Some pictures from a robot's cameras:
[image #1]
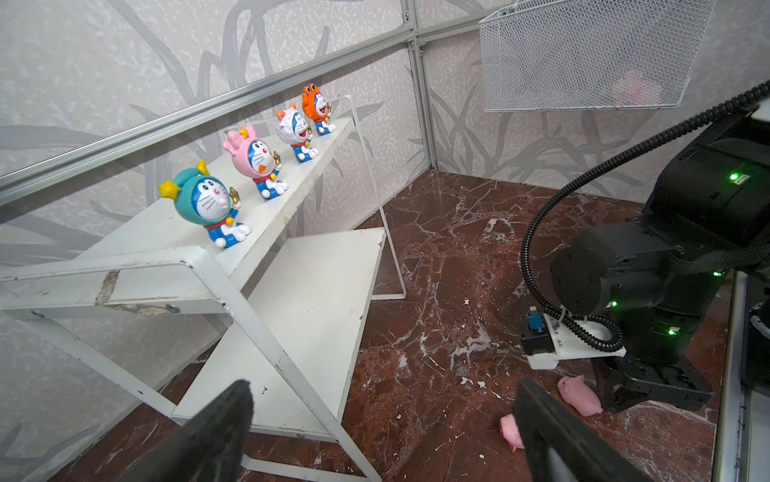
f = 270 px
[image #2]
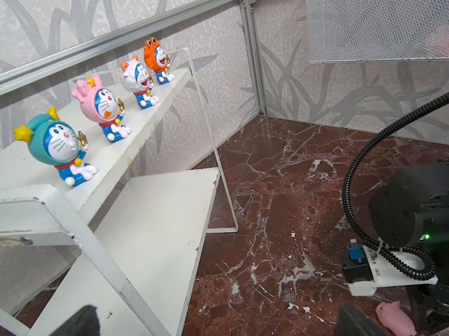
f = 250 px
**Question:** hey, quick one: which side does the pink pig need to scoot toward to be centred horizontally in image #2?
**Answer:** left

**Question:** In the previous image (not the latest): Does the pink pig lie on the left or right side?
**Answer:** right

